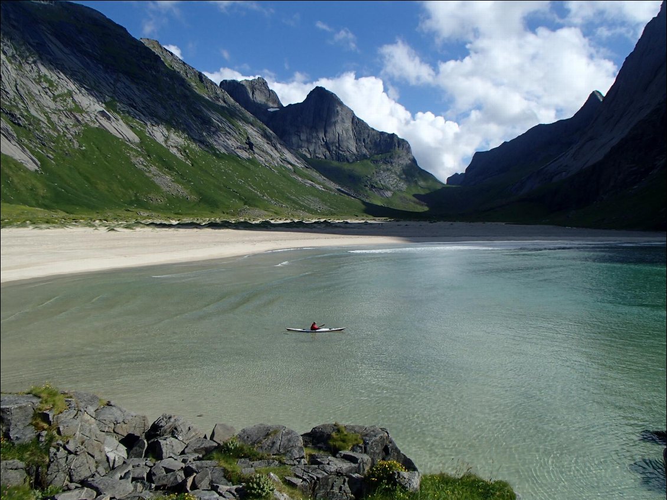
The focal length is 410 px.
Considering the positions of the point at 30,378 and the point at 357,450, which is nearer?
the point at 357,450

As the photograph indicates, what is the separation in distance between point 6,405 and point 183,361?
11.3 meters

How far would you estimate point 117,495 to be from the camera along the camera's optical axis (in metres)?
10.7

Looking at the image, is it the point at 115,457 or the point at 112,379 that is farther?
the point at 112,379

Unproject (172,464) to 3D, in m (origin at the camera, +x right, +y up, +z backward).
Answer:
(-4.72, -6.29, -12.14)

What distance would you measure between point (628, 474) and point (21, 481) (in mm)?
19425

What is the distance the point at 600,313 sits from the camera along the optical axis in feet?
117

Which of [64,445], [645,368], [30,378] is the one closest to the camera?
[64,445]

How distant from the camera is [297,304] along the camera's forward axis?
125ft

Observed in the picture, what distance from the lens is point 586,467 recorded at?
606 inches

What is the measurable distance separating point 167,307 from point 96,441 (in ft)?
79.7

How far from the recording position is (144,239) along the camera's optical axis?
79.4 meters

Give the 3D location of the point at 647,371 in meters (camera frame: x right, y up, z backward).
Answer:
(17.74, -6.83, -23.36)

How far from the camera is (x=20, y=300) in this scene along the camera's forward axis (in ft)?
119

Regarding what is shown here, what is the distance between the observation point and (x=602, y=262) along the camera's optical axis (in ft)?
209

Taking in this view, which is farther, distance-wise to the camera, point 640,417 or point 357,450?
point 640,417

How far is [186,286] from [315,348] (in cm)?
2333

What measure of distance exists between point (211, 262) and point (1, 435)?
5179 cm

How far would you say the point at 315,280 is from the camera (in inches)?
1961

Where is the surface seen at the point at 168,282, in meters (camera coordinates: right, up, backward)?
(-18.44, -3.63, -46.25)

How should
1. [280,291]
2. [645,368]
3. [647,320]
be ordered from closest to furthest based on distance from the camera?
1. [645,368]
2. [647,320]
3. [280,291]

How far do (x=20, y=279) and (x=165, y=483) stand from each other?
1753 inches

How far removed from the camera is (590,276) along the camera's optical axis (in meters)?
52.8
